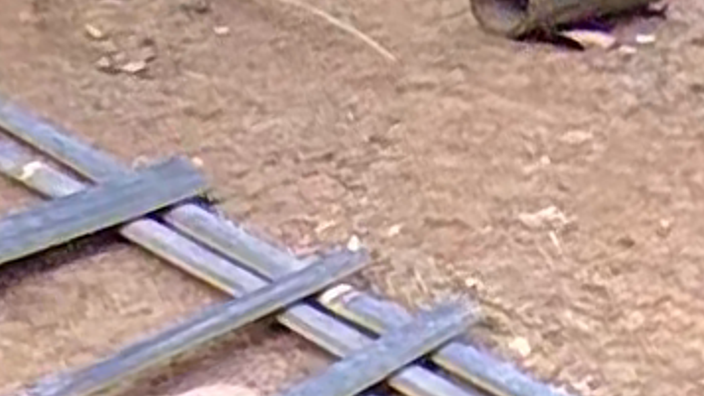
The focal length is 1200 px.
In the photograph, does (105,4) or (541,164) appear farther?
(105,4)

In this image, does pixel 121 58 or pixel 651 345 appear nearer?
pixel 651 345

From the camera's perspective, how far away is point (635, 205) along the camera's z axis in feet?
3.39

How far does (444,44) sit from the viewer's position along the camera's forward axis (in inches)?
51.41

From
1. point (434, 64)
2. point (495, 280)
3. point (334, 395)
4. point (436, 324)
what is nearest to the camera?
point (334, 395)

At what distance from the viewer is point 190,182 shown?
3.086 feet

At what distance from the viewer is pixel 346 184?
998mm

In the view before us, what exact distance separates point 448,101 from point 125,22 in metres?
0.36

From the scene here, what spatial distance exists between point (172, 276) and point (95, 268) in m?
0.05

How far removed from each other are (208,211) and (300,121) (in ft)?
0.68

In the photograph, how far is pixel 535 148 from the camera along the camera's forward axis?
3.637 feet

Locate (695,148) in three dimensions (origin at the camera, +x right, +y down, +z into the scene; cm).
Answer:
(33.1, -4.7, 116.8)

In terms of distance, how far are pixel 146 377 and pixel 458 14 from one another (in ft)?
2.59

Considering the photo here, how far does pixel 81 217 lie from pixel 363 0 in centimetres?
63.1

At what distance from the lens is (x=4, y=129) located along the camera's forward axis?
1012mm

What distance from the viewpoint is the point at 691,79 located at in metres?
1.31

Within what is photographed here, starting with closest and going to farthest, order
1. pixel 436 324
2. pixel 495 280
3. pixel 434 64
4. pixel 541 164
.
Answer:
pixel 436 324 → pixel 495 280 → pixel 541 164 → pixel 434 64

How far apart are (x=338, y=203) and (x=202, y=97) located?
23.6cm

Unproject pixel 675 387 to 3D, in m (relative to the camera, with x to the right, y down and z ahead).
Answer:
(0.213, 0.125, 0.788)

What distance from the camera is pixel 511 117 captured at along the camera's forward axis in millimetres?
1161

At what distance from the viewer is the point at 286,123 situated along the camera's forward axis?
109.1 centimetres

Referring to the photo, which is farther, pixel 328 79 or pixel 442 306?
pixel 328 79

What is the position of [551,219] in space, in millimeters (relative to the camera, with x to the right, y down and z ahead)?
(164, 18, 988)
